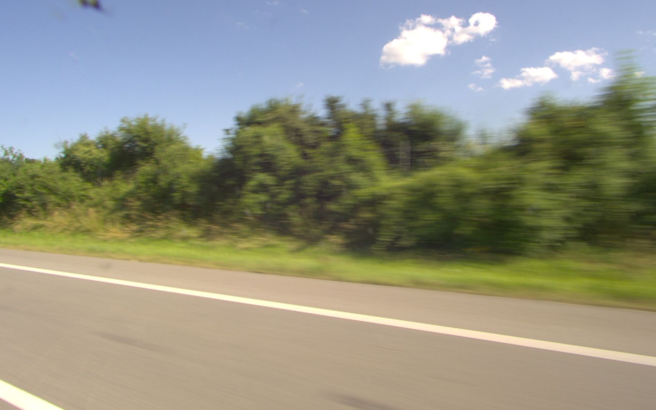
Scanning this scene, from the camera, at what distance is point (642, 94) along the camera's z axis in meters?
10.3

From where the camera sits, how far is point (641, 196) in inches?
379

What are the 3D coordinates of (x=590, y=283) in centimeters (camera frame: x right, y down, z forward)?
(493, 142, 787)

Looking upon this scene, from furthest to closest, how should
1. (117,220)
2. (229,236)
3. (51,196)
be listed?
1. (51,196)
2. (117,220)
3. (229,236)

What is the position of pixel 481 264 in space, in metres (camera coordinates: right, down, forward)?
(3.71, 1.39, 10.05)

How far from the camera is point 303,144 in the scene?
1813 centimetres

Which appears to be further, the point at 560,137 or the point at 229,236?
the point at 229,236

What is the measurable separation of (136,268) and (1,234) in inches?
728

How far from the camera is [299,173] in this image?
49.9ft

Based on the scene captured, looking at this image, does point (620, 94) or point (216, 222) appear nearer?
point (620, 94)

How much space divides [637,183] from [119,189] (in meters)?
20.9

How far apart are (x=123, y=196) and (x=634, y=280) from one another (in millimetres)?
20441

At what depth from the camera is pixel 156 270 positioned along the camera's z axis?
10.2 meters

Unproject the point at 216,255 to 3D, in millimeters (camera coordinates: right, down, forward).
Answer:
(-3429, 1503, 12342)

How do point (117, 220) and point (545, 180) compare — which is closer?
point (545, 180)

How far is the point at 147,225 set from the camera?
1738 centimetres

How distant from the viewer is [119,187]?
20.6 m

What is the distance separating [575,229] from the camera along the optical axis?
997 centimetres

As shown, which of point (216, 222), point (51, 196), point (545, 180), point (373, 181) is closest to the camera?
point (545, 180)

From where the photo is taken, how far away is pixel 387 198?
12.5 meters

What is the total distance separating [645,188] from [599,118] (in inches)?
72.9

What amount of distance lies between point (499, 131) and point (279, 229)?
902 centimetres

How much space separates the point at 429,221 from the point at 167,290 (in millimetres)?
6717
